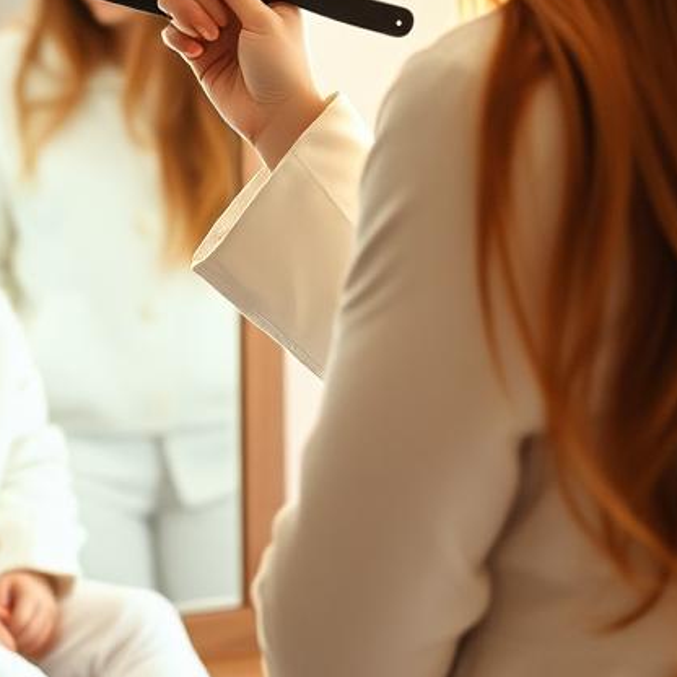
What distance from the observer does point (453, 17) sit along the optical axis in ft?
7.89

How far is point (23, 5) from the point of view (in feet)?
7.14

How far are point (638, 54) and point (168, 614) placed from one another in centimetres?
132

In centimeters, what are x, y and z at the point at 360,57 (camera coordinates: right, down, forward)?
(3, -34, 239)

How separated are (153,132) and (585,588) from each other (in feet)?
4.50

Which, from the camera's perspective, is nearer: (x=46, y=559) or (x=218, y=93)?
(x=218, y=93)

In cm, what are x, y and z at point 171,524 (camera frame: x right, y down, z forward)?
(-19, 21, 232)

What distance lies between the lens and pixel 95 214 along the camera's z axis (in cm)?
224

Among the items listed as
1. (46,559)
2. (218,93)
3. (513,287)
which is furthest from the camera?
(46,559)

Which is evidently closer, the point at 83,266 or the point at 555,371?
the point at 555,371

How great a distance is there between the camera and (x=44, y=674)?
2.05 meters

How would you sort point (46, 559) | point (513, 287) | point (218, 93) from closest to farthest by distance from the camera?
point (513, 287)
point (218, 93)
point (46, 559)

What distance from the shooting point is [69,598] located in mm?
2129

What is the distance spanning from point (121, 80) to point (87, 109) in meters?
0.05

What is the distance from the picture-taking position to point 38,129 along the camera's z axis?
7.21ft

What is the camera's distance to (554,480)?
94cm

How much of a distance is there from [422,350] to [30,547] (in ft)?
4.26

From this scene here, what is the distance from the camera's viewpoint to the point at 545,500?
3.13 ft

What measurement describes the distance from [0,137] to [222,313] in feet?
1.08

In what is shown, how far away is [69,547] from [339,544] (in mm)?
1271

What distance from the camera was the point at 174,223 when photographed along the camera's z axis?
7.45ft

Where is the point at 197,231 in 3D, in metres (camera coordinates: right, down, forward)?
(-0.16, -0.12, 2.28)
